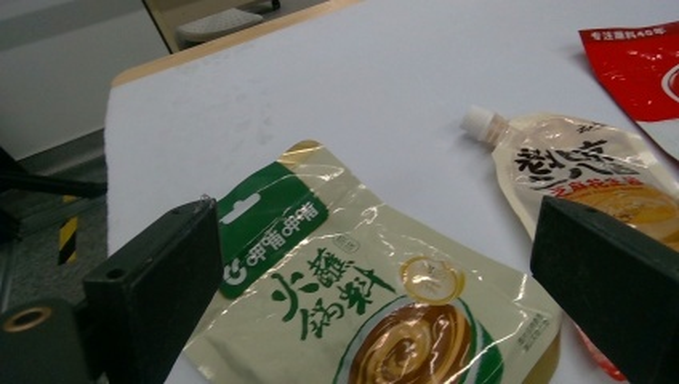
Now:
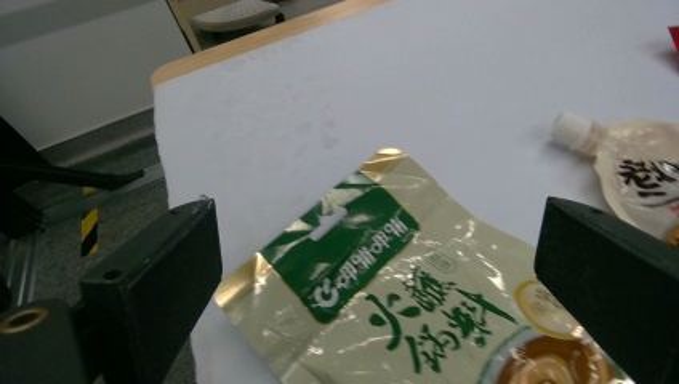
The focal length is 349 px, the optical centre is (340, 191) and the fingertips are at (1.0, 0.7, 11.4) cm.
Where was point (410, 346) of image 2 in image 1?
[303, 317]
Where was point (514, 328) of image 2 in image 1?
[393, 297]
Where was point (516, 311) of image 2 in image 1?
[398, 283]
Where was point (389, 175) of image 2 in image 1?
[305, 164]
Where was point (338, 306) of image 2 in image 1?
[246, 283]
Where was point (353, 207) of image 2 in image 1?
[266, 193]
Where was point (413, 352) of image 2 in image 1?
[304, 322]
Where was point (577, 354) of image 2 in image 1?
[441, 317]
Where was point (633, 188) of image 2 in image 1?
[526, 173]
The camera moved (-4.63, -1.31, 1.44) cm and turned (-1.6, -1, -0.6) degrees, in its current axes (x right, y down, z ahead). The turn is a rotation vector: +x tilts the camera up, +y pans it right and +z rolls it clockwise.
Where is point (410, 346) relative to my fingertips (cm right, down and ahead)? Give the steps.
Same point in image 1: (303, 317)
Lens distortion: small
Without the rotation = (303, 317) rotated by (1.6, 1, 0.6) degrees = (308, 306)
Disparity in x = 308 − 410 = -102 px
Pixels from centre = 308 − 340 = -32 px
Depth = (focal length × move right − pixels from centre × move ahead) / disparity = (349 × (-4.63) − (-32) × 1.44) / (-102) = (-1615.87 − (-46.08)) / (-102) = -1569.79 / (-102) = 15.4 cm
Right of the camera = (x − centre x) × depth / focal length = (410 − 340) × 15.4 / 349 = 3.1 cm
Down from the camera = (y − centre y) × depth / focal length = (346 − 191) × 15.4 / 349 = 6.8 cm
Offset = (right, down, depth) − fingertips = (3.1, 6.8, 15.4) − (1.0, 0.7, 11.4) = (2.1, 6.1, 4.0) cm
Between the fingers? no
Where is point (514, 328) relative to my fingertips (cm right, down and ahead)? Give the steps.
Same point in image 1: (393, 297)
Lens distortion: small
Without the rotation = (393, 297) rotated by (1.6, 1, 0.6) degrees = (398, 287)
Disparity in x = 398 − 514 = -116 px
Pixels from centre = 398 − 340 = 58 px
Depth = (focal length × move right − pixels from centre × move ahead) / disparity = (349 × (-4.63) − 58 × 1.44) / (-116) = (-1615.87 − 83.52) / (-116) = -1699.39 / (-116) = 14.6 cm
Right of the camera = (x − centre x) × depth / focal length = (514 − 340) × 14.6 / 349 = 7.3 cm
Down from the camera = (y − centre y) × depth / focal length = (328 − 191) × 14.6 / 349 = 5.7 cm
Offset = (right, down, depth) − fingertips = (7.3, 5.7, 14.6) − (1.0, 0.7, 11.4) = (6.3, 5.0, 3.2) cm
Between the fingers? no
